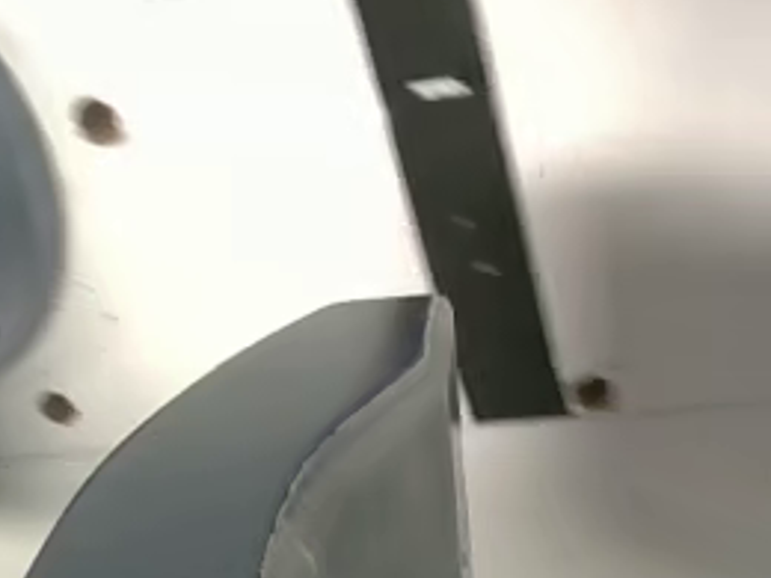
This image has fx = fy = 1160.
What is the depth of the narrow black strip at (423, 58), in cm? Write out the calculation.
Real size ≈ 1.8 cm
Edges: (375, 72), (480, 42)
Size in the image = √((480 - 375)² + (72 - 42)²) = 109 px
Distance = focal length × real size / size in the image = 1160 × 1.8 / 109 = 19.2 cm
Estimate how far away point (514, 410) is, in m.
0.228
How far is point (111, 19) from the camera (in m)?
0.195
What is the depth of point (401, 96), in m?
0.194
